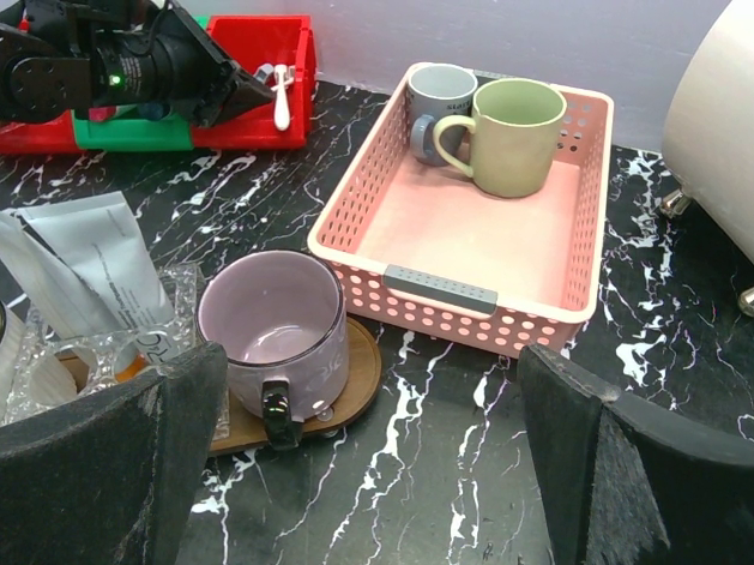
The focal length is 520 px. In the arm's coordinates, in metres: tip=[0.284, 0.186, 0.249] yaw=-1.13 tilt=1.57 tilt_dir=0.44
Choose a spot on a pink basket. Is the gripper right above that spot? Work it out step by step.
Pink basket: at (468, 266)
Going straight down, the gripper lands at: (389, 560)
Error right in the picture: about 0.072 m
Error up in the picture: about 0.242 m
Picture right, in the arm's axes = (cos(yaw), sin(yaw)) = (cos(-1.13), sin(-1.13)) = (0.427, -0.904)
Picture up, in the arm's axes = (-sin(yaw), cos(yaw)) = (0.904, 0.427)
Move = error right * picture right + error up * picture up = 0.072 * (0.427, -0.904) + 0.242 * (0.904, 0.427) = (0.250, 0.038) m
Target = tip + move = (0.284, 0.186) + (0.250, 0.038) = (0.534, 0.224) m
Distance to move = sqrt(0.250^2 + 0.038^2) = 0.253 m
Lined up (within 0.02 m)? 0.253 >= 0.02, so no
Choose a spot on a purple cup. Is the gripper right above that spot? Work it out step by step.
Purple cup: at (273, 305)
Going straight down, the gripper lands at: (389, 560)
Error right in the picture: about -0.080 m
Error up in the picture: about 0.148 m
Picture right, in the arm's axes = (cos(yaw), sin(yaw)) = (cos(-1.13), sin(-1.13)) = (0.427, -0.904)
Picture up, in the arm's axes = (-sin(yaw), cos(yaw)) = (0.904, 0.427)
Move = error right * picture right + error up * picture up = -0.080 * (0.427, -0.904) + 0.148 * (0.904, 0.427) = (0.100, 0.136) m
Target = tip + move = (0.284, 0.186) + (0.100, 0.136) = (0.384, 0.322) m
Distance to move = sqrt(0.100^2 + 0.136^2) = 0.169 m
Lined up (within 0.02 m)? 0.169 >= 0.02, so no
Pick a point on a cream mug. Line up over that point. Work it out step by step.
Cream mug: at (513, 176)
Going straight down, the gripper lands at: (389, 560)
Error right in the picture: about 0.123 m
Error up in the picture: about 0.331 m
Picture right, in the arm's axes = (cos(yaw), sin(yaw)) = (cos(-1.13), sin(-1.13)) = (0.427, -0.904)
Picture up, in the arm's axes = (-sin(yaw), cos(yaw)) = (0.904, 0.427)
Move = error right * picture right + error up * picture up = 0.123 * (0.427, -0.904) + 0.331 * (0.904, 0.427) = (0.352, 0.030) m
Target = tip + move = (0.284, 0.186) + (0.352, 0.030) = (0.636, 0.216) m
Distance to move = sqrt(0.352^2 + 0.030^2) = 0.353 m
Lined up already (within 0.02 m)? 0.353 >= 0.02, so no
